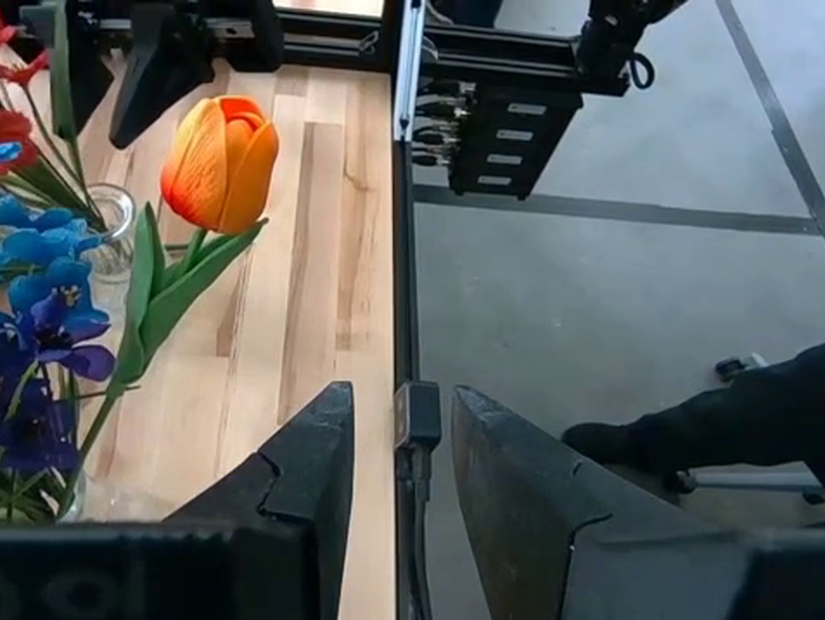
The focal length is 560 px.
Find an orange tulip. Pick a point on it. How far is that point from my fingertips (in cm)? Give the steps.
Where the fingertips would meet: pixel (410, 414), depth ≈ 11.0 cm
Orange tulip: pixel (218, 167), depth ≈ 17.0 cm
Ahead = object depth - fingertip depth = 17.0 - 11.0 = 6.0 cm
Right of the fingertips ≈ -5.3 cm
Down from the fingertips ≈ -6.4 cm
Total distance = sqrt(ahead^2 + right^2 + down^2) = sqrt(6.0^2 + (-5.3)^2 + (-6.4)^2) = 10.2 cm
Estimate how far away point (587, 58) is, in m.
0.67
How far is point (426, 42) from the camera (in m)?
0.66
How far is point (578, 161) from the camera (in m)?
1.95
